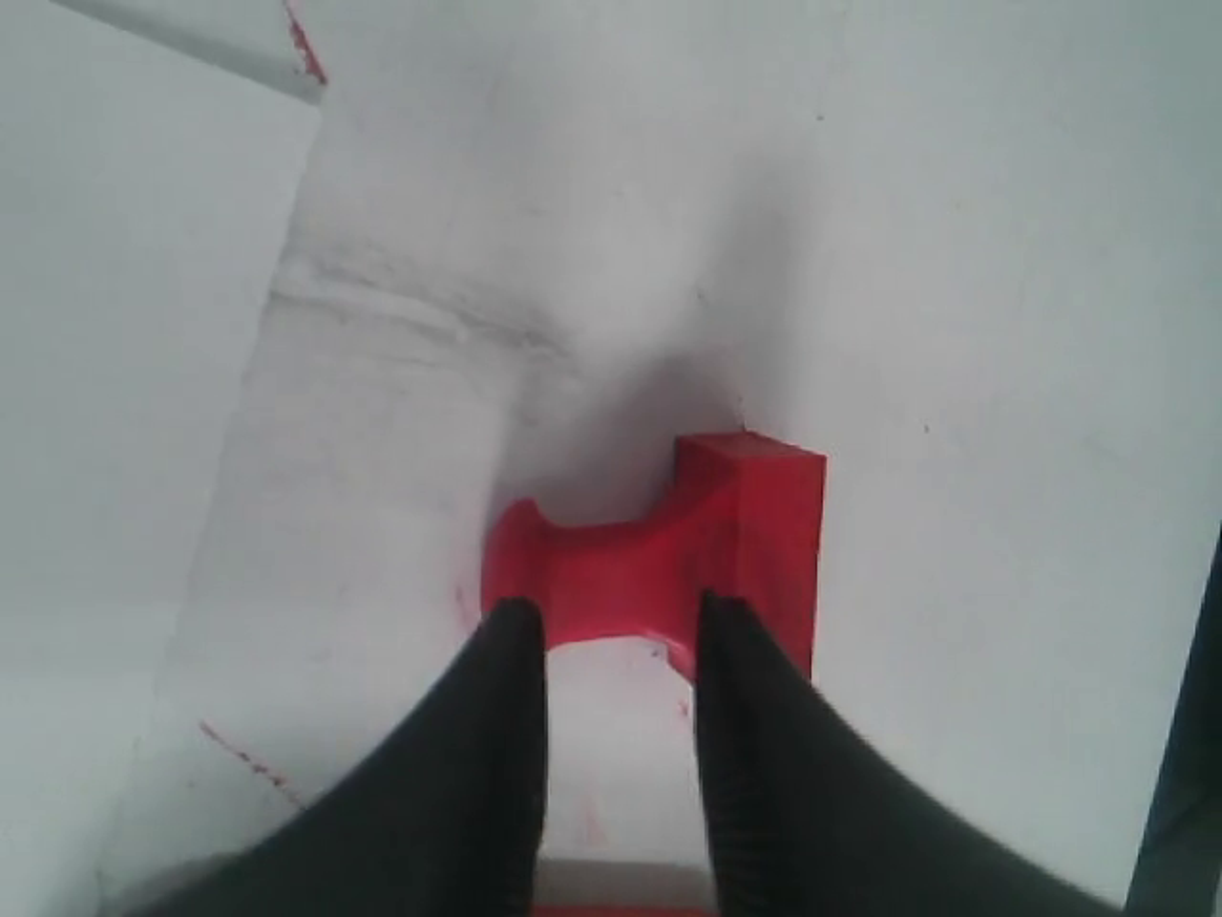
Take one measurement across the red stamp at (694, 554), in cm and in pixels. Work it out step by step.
Real span ≈ 5.1 cm
Endpoints: (488, 539), (817, 563)
Span in pixels = √((817 − 488)² + (563 − 539)²) = 330 px
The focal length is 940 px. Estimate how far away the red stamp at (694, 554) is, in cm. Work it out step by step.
Distance = focal length × real span ÷ span in pixels = 940 × 5.1 ÷ 330 = 14.5 cm
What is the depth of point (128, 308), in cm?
11.6
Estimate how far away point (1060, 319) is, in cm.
20.8
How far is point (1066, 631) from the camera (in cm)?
22.9
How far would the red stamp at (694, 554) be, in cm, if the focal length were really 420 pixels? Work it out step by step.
Distance = focal length × real span ÷ span in pixels = 420 × 5.1 ÷ 330 = 6.5 cm
